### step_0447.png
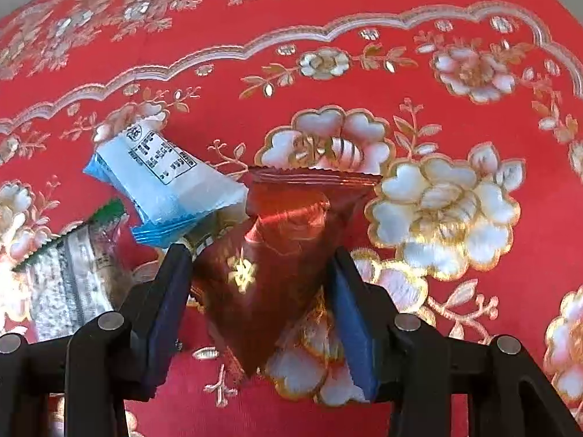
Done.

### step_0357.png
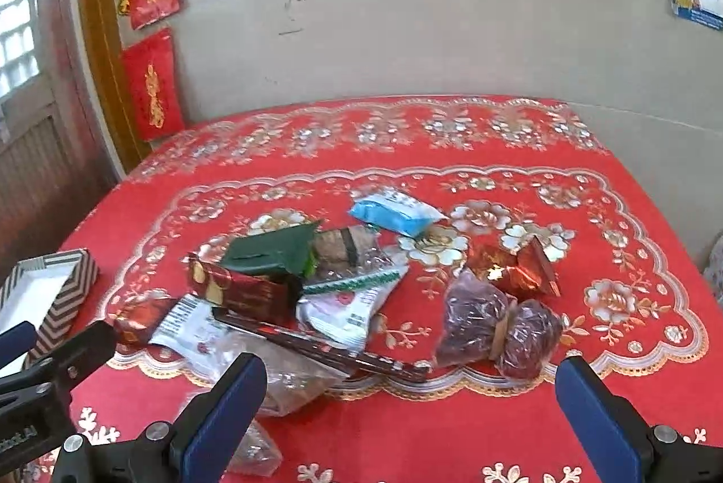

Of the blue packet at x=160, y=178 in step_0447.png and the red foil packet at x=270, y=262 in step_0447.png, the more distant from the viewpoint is the blue packet.
